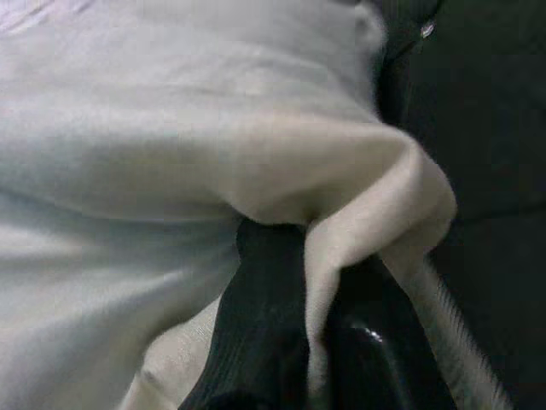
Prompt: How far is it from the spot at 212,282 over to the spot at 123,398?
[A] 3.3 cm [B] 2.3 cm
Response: A

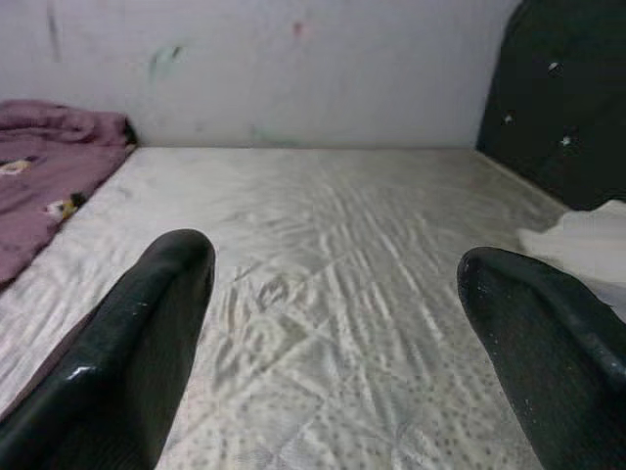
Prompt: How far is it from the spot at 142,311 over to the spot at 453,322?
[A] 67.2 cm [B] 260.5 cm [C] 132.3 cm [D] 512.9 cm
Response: A

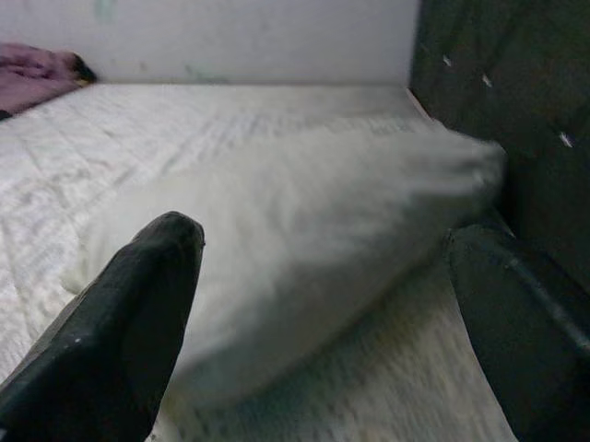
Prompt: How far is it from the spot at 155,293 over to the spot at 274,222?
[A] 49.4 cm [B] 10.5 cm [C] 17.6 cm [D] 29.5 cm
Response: D

